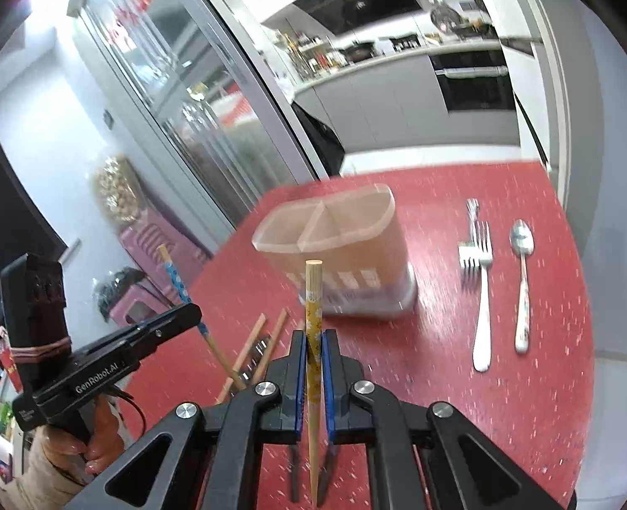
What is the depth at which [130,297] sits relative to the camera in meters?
1.278

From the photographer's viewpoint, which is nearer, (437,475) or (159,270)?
(437,475)

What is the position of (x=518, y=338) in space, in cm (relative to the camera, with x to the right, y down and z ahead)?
(19.8, 7.5, 17.8)

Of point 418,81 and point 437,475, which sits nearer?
point 437,475

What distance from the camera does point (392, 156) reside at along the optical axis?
193.3 centimetres

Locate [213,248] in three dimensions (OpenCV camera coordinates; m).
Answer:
(-0.610, -0.044, 1.487)

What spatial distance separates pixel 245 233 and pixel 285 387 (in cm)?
60.1

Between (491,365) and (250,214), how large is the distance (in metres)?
0.686

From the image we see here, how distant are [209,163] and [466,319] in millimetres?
1154

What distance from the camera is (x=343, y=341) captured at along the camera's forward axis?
0.945 ft

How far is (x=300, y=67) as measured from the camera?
2047 millimetres

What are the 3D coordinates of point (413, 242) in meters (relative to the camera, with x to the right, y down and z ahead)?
(0.146, -0.020, 0.354)

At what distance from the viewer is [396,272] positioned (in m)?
0.253

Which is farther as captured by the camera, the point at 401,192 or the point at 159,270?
the point at 159,270

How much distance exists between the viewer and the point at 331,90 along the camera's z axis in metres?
1.895

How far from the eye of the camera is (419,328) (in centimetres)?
25.5

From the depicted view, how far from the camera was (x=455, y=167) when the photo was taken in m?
0.447

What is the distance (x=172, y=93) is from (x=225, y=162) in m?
0.369

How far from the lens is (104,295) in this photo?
1187mm

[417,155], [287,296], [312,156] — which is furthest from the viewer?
[417,155]

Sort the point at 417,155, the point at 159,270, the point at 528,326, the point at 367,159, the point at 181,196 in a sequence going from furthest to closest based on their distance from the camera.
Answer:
1. the point at 367,159
2. the point at 417,155
3. the point at 159,270
4. the point at 181,196
5. the point at 528,326

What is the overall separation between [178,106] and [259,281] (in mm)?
817

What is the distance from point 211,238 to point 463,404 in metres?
1.412
